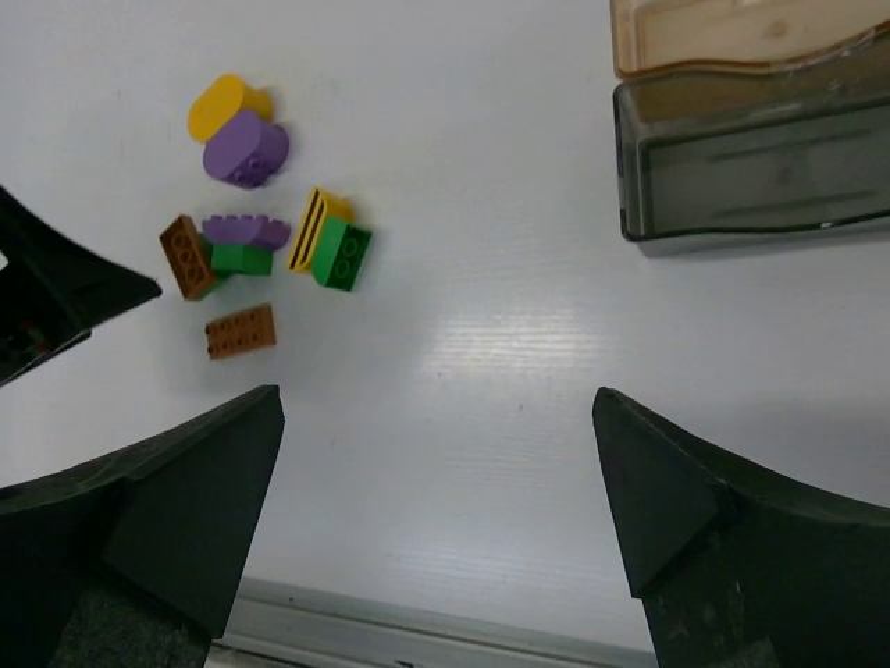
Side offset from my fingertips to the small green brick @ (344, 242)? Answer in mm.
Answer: 73 millimeters left, more or less.
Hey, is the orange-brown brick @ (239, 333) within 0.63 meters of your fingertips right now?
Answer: Yes.
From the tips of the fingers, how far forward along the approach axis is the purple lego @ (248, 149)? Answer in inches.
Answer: 11.2 inches ahead.
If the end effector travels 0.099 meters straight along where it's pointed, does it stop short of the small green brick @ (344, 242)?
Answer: Yes.
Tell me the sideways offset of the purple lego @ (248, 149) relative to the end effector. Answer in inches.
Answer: Estimate: 6.0 inches left.
